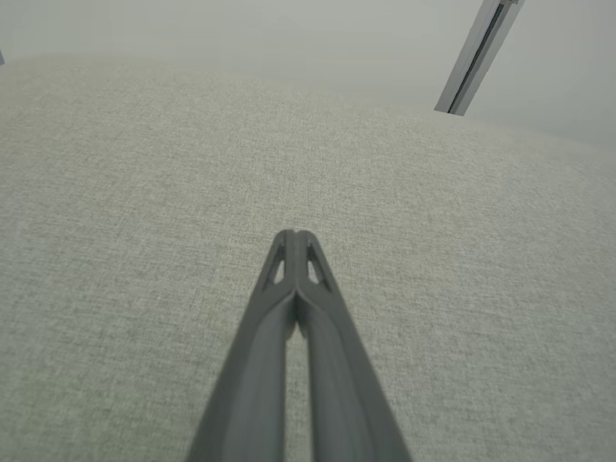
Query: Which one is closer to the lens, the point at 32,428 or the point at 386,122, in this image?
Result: the point at 32,428
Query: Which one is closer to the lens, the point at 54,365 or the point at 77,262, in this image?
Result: the point at 54,365
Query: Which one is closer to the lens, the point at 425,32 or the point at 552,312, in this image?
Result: the point at 552,312
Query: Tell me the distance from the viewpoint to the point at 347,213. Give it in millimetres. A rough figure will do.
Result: 210 millimetres
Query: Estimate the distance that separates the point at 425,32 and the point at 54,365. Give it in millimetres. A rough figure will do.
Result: 693 millimetres
